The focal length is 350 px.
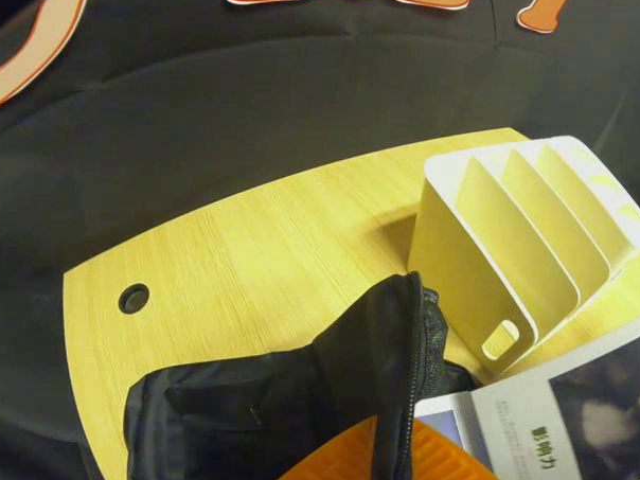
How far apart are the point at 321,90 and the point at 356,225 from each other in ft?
0.851

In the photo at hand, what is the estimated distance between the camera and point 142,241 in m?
0.562

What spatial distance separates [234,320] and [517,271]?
1.235 feet

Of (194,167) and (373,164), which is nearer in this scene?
(194,167)

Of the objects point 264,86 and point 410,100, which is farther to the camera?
point 410,100

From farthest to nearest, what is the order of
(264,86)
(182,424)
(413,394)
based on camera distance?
(264,86) > (182,424) > (413,394)

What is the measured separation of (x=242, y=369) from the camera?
339 millimetres

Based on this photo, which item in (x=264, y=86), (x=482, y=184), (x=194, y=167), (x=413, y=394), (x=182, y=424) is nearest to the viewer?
(x=413, y=394)

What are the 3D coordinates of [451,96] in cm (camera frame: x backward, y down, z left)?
(-62.6, -35.7, -25.7)

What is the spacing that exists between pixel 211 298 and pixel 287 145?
1.032 feet

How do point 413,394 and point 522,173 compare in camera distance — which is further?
point 522,173

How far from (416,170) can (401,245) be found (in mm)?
239

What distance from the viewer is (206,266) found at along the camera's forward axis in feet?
1.668

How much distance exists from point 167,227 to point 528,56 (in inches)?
33.34

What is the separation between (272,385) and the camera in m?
0.323

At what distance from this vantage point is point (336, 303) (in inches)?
17.55

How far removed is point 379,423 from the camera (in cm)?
10.7

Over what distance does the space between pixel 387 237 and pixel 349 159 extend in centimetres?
25.0

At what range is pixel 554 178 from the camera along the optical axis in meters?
0.430

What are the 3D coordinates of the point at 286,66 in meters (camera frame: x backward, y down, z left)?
(-0.428, -0.283, 0.060)

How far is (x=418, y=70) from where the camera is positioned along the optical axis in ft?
1.732

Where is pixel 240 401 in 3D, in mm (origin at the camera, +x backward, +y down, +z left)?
(-309, 183, 91)

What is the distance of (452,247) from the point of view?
0.351 m
